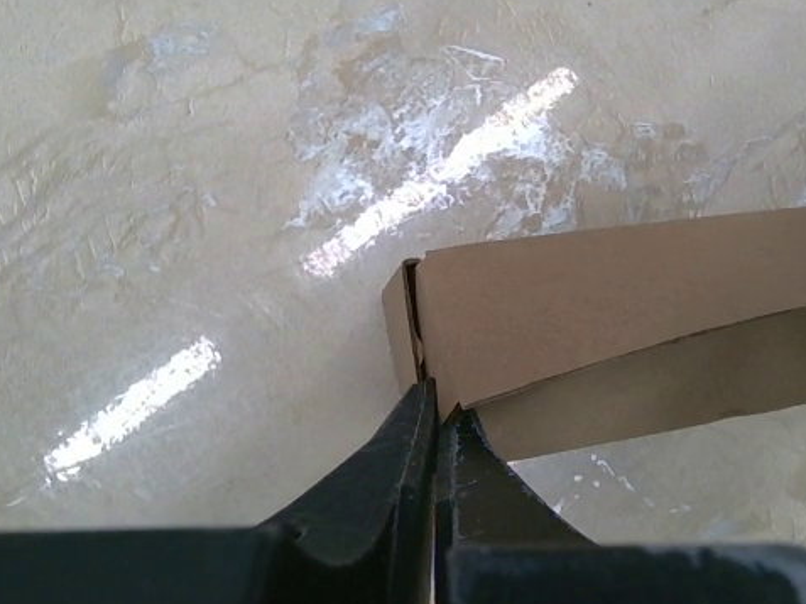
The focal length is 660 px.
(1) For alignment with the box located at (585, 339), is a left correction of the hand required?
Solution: nope
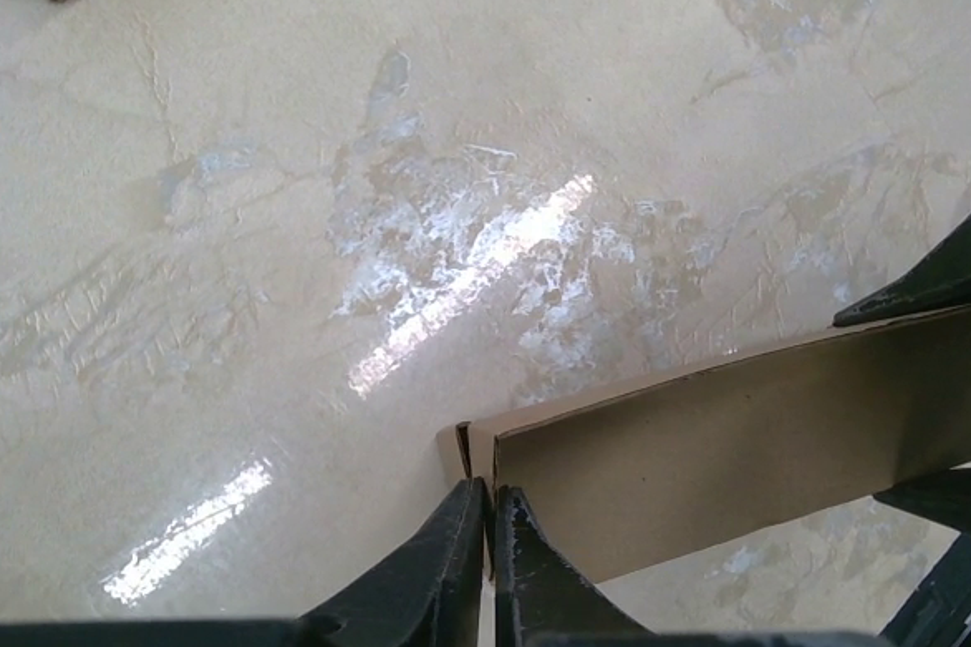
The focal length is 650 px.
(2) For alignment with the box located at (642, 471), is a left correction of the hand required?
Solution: nope
